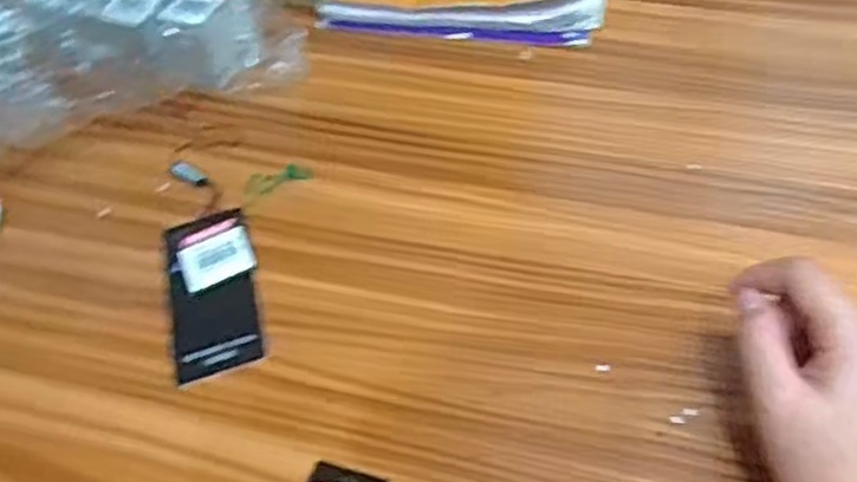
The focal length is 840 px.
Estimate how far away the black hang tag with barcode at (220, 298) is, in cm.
46.4
